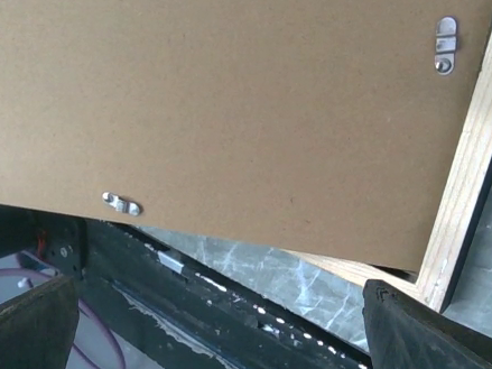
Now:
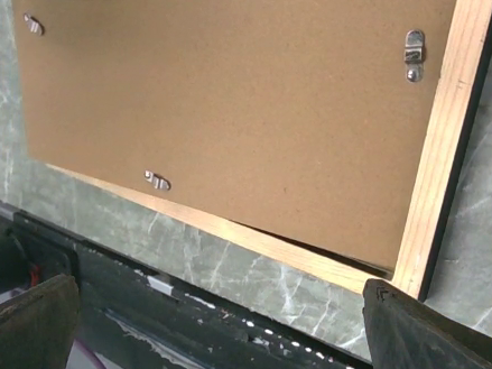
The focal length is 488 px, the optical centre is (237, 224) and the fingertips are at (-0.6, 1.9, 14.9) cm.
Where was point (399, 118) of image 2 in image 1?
[427, 113]
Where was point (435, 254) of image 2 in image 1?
[462, 263]
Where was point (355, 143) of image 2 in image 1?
[376, 142]
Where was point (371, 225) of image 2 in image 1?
[394, 228]
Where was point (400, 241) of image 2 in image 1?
[426, 244]
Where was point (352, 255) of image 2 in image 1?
[370, 259]
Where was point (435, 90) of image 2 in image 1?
[474, 84]
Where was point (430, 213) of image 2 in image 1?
[461, 219]
